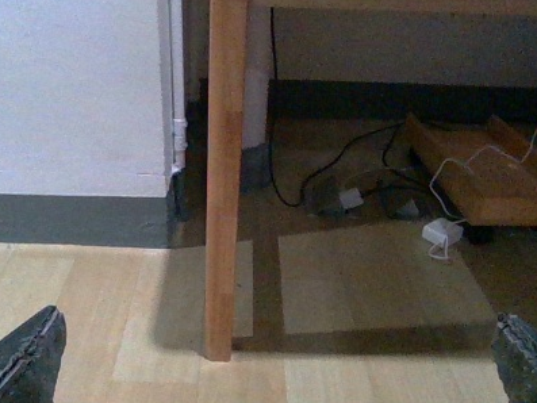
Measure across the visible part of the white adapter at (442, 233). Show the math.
True size: about 6.5 cm
Opposite edges: (427, 226), (457, 240)
Apparent size = sqrt((457 - 427)^2 + (240 - 226)^2) = 33 px
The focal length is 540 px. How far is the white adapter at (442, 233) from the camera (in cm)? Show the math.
Distance from the camera = focal length * true size / apparent size = 540 * 6.5 / 33 = 106.4 cm
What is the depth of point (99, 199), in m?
0.90
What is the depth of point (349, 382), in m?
0.77
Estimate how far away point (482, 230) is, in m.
1.12
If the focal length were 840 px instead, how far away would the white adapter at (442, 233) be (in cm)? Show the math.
Distance from the camera = focal length * true size / apparent size = 840 * 6.5 / 33 = 165.5 cm
